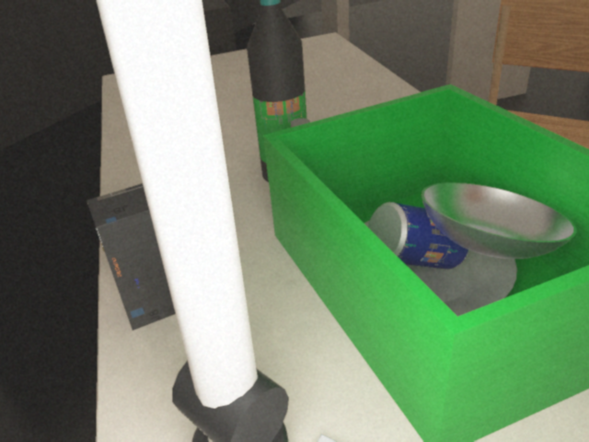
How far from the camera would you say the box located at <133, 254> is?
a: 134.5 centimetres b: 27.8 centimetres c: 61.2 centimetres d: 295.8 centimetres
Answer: c: 61.2 centimetres
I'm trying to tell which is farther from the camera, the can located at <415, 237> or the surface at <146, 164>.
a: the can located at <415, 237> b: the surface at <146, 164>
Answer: a: the can located at <415, 237>
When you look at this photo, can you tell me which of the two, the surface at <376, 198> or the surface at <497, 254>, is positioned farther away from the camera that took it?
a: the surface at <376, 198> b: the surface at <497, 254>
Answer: a: the surface at <376, 198>
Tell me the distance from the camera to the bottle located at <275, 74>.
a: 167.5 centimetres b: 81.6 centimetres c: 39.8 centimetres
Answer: b: 81.6 centimetres
